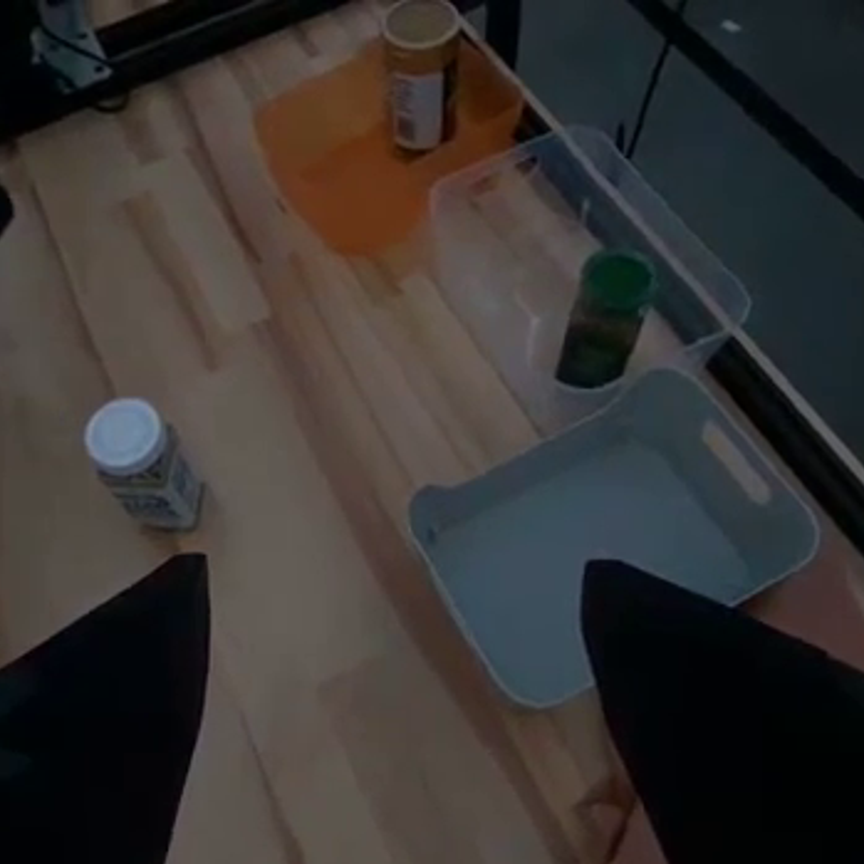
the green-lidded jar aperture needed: 41 millimeters
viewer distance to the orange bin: 673 millimeters
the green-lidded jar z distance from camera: 477 millimeters
